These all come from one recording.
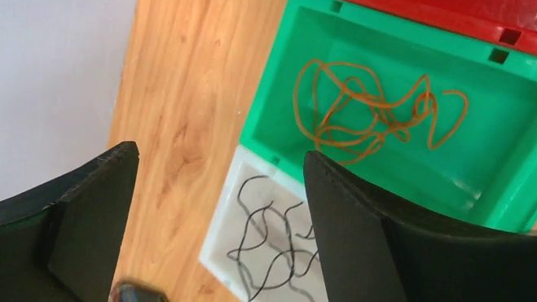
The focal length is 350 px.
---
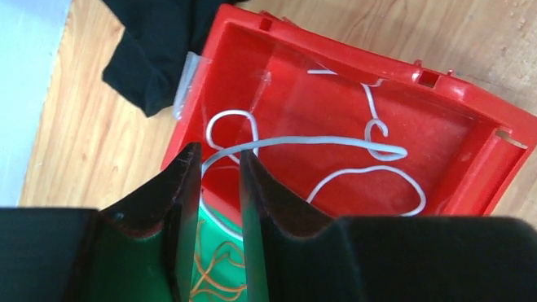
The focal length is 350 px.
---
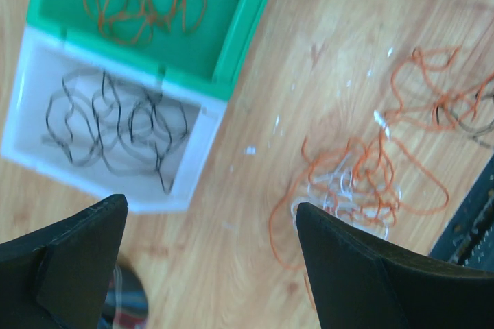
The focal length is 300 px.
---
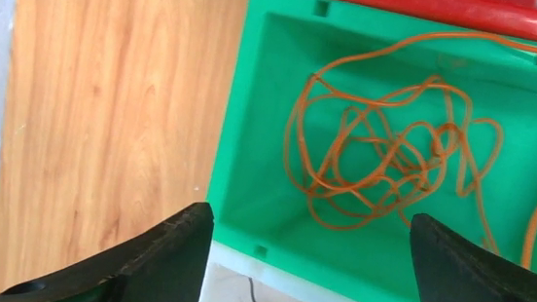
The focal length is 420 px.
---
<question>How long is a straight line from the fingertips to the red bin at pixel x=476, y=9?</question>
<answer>It's 3.8 in.</answer>
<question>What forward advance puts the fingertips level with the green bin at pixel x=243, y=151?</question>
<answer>Roughly 2.1 in.</answer>
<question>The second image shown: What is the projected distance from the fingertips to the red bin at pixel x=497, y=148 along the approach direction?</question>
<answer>Approximately 0.7 in.</answer>
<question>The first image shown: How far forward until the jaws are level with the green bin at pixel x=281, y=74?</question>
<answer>4.0 in more.</answer>
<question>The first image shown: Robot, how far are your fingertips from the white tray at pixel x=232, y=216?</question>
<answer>Around 6.5 in to the white tray at pixel x=232, y=216.</answer>
